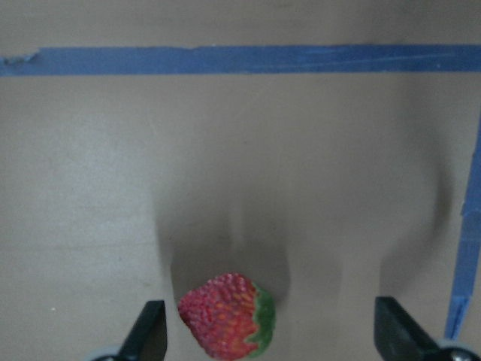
**Gripper needs to go left or right to reach the red strawberry?**
left

